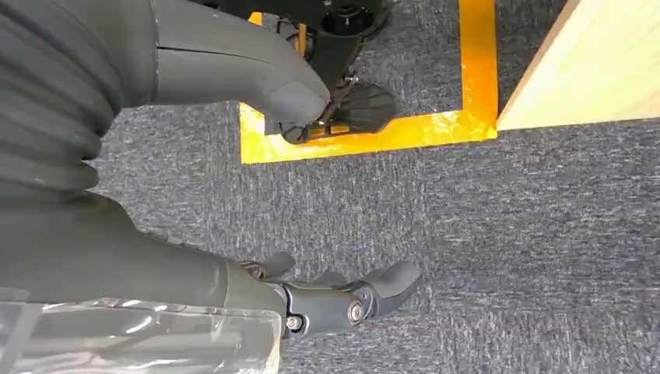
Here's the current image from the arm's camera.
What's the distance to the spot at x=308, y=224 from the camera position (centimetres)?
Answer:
68.7cm from the camera.
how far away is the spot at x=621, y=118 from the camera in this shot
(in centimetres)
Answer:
It's 53.2cm away.
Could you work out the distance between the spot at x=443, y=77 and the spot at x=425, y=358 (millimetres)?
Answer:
I get 516mm.
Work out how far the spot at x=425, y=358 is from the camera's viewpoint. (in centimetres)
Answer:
The spot at x=425, y=358 sits about 60.8cm away.
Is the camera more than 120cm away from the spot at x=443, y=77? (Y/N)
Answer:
N
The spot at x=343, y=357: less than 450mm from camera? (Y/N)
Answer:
N
